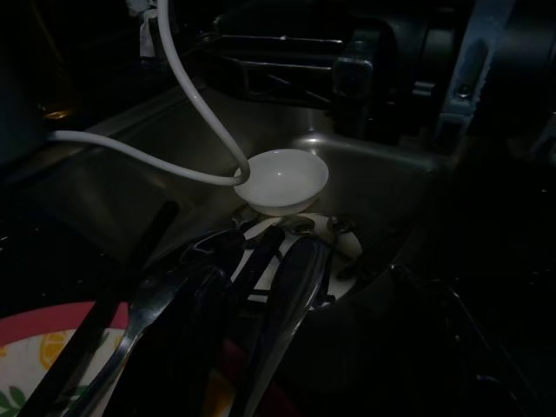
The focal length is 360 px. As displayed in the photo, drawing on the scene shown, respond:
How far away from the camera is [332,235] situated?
1.653ft

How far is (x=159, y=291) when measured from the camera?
0.144m

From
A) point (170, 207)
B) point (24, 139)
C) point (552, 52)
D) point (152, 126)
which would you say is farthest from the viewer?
point (152, 126)

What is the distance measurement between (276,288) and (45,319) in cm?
11.3

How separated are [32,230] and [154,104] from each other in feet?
0.834

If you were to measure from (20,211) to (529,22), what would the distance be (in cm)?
31.9

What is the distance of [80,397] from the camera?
125 millimetres

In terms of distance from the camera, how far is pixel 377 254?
1.521 feet

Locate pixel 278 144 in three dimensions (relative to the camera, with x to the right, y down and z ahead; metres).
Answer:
(-0.002, -0.107, 0.615)

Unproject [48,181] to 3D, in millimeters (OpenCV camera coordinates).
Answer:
(-231, -24, 345)

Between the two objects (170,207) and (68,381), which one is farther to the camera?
(170,207)

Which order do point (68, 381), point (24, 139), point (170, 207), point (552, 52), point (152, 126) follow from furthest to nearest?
point (152, 126) → point (24, 139) → point (170, 207) → point (68, 381) → point (552, 52)

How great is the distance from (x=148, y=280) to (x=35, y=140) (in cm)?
28.5

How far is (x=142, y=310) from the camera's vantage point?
14.3cm

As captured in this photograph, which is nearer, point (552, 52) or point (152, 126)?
point (552, 52)

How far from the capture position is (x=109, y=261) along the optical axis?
0.201m

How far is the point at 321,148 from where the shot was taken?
24.82 inches

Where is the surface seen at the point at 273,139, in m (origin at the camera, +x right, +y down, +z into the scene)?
(-0.011, -0.115, 0.607)

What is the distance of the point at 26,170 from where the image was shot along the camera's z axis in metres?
0.340

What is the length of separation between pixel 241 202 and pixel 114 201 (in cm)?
19.7

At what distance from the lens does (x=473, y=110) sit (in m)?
0.107

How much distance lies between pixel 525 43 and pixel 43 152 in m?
0.411

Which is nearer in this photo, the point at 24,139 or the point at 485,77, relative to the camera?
the point at 485,77
